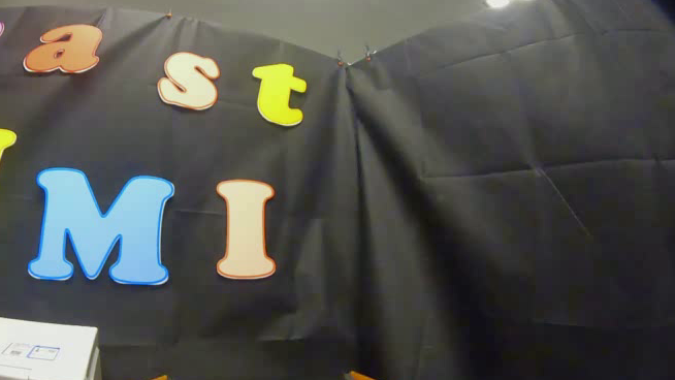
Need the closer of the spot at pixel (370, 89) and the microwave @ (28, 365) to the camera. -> The microwave @ (28, 365).
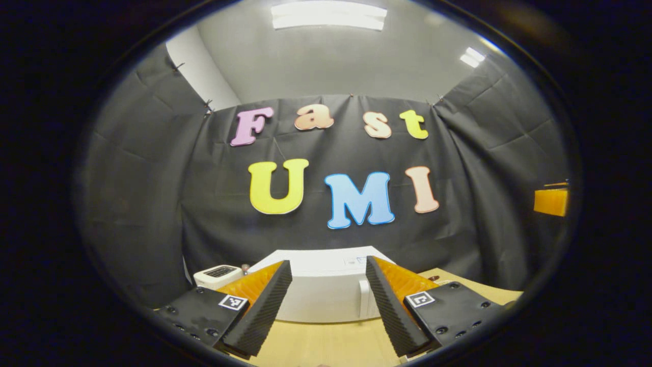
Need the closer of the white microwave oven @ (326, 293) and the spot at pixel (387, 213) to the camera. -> The white microwave oven @ (326, 293).
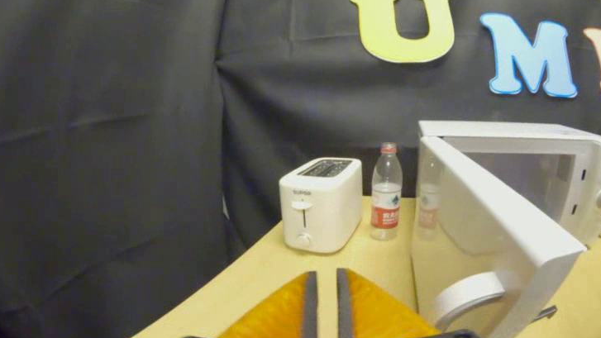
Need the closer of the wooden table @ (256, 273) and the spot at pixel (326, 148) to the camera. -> The wooden table @ (256, 273).
